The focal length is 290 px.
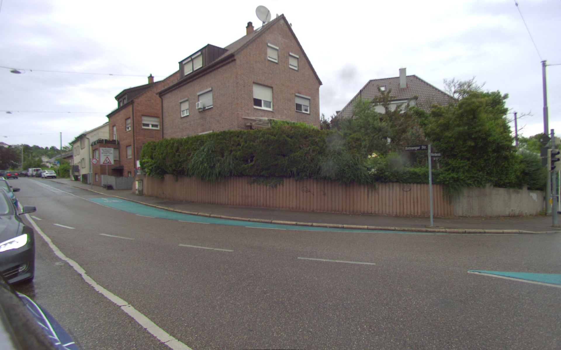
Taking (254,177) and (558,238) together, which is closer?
(558,238)

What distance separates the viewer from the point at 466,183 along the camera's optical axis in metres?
14.2

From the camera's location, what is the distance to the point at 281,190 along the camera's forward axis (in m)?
14.9

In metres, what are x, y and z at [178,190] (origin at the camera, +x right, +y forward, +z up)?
(-6.10, 18.29, -0.98)

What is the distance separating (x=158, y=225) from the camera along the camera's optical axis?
34.0 feet

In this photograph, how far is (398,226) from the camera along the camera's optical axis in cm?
1045

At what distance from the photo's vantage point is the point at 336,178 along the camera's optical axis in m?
14.2

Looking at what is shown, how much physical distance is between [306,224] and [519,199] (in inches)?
506

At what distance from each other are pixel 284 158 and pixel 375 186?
463 centimetres

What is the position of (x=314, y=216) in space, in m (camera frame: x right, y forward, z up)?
(1.68, 12.78, -1.83)

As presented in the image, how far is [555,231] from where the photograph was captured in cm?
1052

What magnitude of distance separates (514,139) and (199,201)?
16.5 metres

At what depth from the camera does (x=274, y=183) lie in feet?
49.0

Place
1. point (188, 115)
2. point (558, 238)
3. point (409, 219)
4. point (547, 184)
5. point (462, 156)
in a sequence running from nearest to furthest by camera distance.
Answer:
point (558, 238), point (409, 219), point (462, 156), point (547, 184), point (188, 115)

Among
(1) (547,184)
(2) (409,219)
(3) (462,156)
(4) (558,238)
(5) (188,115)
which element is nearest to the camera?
(4) (558,238)

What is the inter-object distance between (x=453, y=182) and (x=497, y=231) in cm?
461

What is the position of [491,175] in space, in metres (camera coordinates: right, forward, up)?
(10.81, 14.62, -0.06)

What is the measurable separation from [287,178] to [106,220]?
813 centimetres

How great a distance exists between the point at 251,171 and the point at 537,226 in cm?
1248

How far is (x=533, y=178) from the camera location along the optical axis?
15.8 m

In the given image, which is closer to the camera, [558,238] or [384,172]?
[558,238]

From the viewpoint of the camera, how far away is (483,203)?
48.1 feet

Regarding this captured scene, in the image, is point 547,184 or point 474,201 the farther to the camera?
point 547,184
